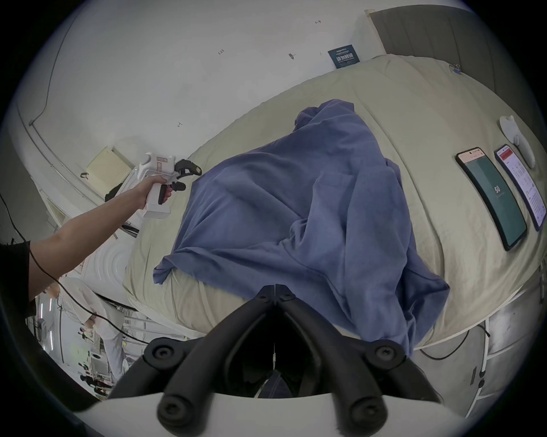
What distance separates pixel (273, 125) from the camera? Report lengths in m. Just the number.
0.497
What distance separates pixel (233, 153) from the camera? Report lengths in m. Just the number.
0.545
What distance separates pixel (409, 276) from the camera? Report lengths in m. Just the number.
0.122
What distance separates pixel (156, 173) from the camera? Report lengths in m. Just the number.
0.386
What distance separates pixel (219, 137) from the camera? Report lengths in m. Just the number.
0.884
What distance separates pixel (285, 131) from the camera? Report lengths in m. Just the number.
0.421
